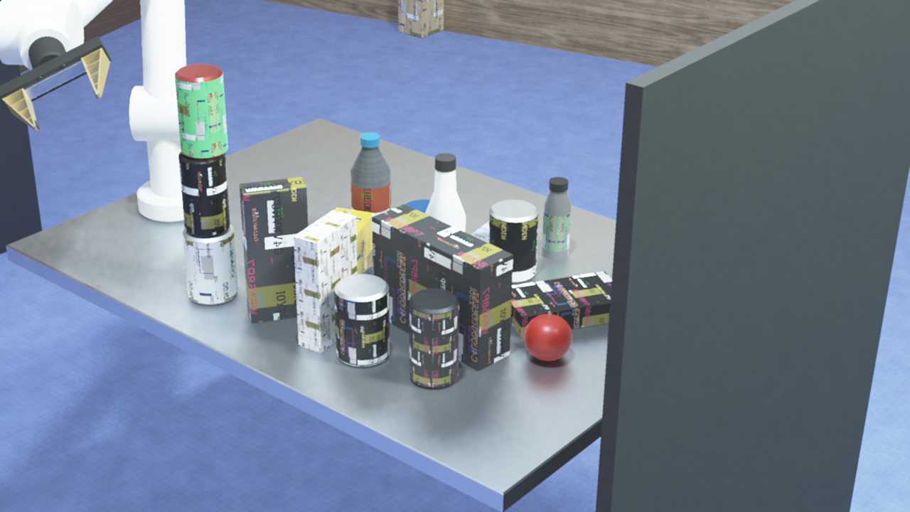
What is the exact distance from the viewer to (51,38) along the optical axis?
190.5cm

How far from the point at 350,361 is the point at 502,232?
1.101 feet

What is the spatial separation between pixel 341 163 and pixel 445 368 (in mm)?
765

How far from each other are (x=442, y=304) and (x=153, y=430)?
1.31m

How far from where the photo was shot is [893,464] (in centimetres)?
290.8

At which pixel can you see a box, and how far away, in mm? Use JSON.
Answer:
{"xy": [271, 245], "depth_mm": 2012}

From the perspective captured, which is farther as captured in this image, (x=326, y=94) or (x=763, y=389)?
(x=326, y=94)

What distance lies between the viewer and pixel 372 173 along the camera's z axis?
2.20 metres

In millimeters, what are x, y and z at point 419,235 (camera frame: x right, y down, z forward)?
(-50, -29, 1963)

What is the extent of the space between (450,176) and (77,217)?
706 mm

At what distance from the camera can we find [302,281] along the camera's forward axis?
1950 mm

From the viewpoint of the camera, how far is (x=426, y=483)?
283.5 cm

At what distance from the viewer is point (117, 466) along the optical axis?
2874mm

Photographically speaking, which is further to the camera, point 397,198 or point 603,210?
point 603,210

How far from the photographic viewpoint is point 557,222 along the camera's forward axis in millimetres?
2215

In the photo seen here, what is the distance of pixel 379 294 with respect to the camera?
1916 millimetres

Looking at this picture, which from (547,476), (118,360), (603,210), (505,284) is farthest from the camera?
(603,210)

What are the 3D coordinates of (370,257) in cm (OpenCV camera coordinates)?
(-13.2, 0.3, 222.4)
